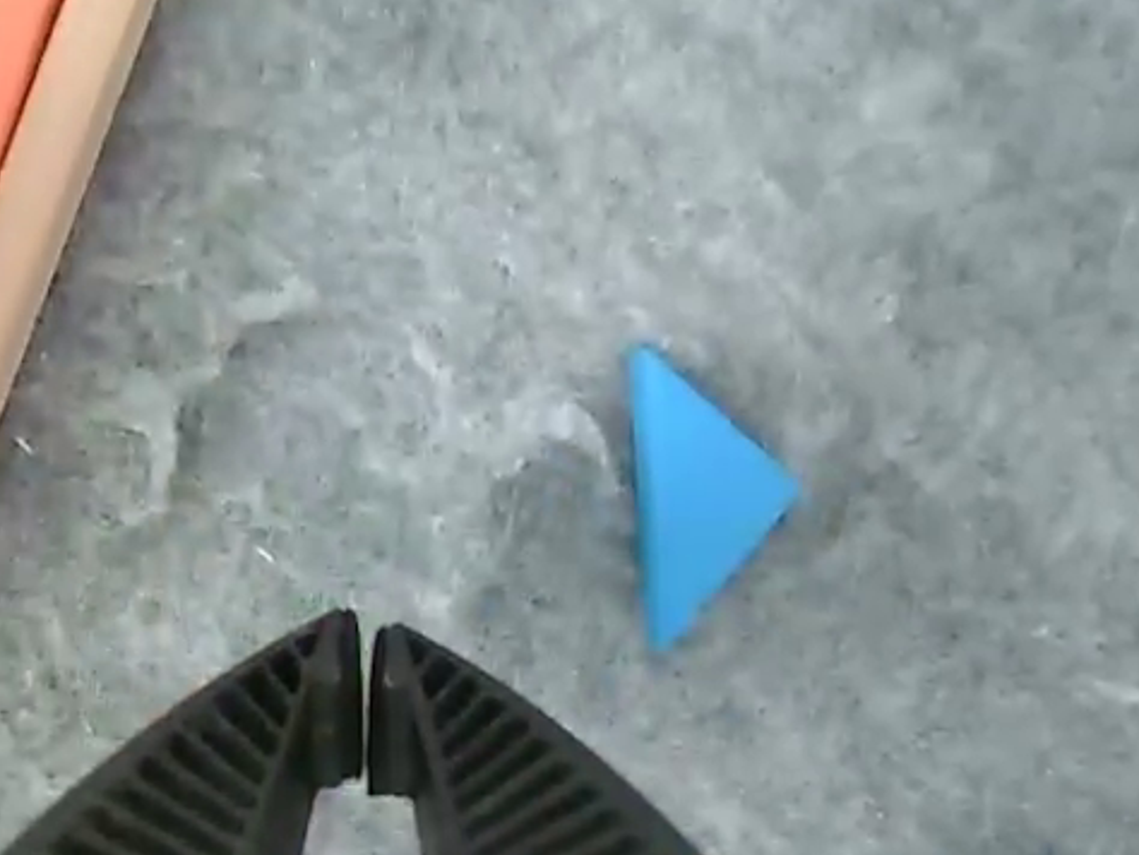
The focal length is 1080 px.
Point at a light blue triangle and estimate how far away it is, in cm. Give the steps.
Position in the image: (714, 491)
Edge pixels: (638, 499), (796, 489)
Size in the image = sqrt((796 - 638)^2 + (499 - 489)^2) = 158 px
Physical size: about 2.5 cm
Distance = focal length * physical size / size in the image = 1080 * 2.5 / 158 = 17.1 cm
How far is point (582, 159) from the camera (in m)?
0.173
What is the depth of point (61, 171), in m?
0.162
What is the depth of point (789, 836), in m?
0.181
